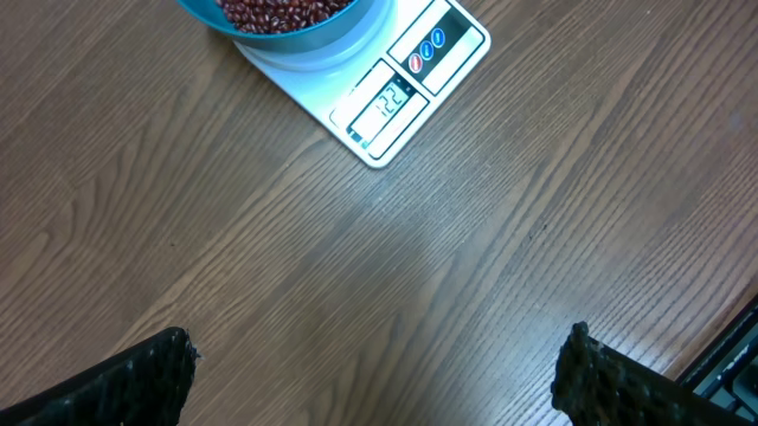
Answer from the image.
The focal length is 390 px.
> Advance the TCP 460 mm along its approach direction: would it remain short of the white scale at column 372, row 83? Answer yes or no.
No.
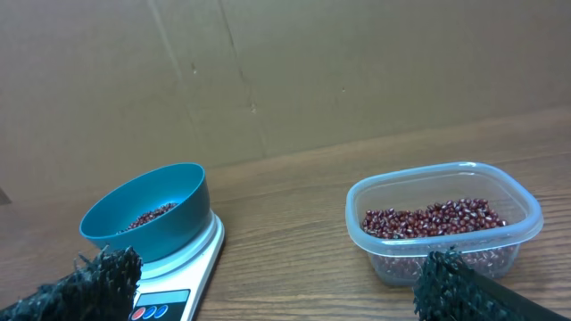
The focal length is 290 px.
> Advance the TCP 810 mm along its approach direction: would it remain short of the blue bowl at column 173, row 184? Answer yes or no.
No.
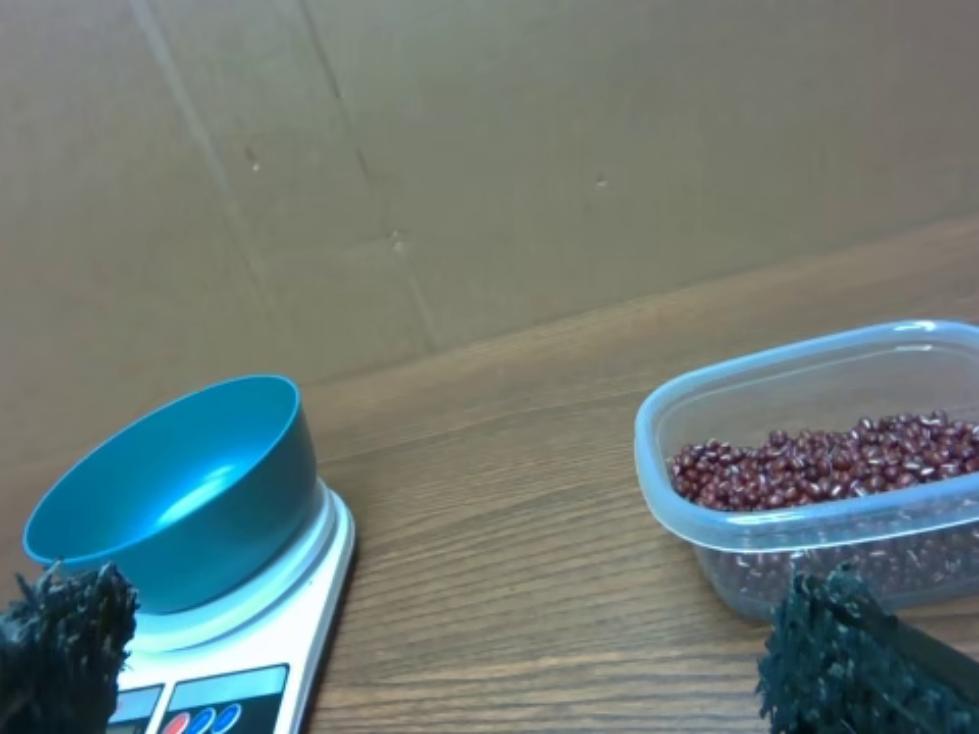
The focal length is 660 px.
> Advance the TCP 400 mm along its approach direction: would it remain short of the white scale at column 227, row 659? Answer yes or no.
No.
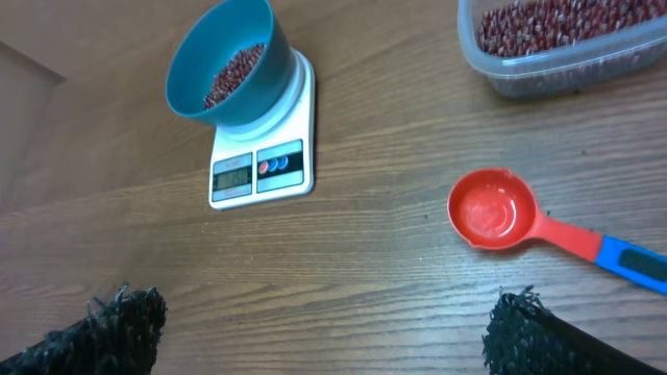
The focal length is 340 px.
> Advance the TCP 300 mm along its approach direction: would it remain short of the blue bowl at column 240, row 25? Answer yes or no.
Yes.
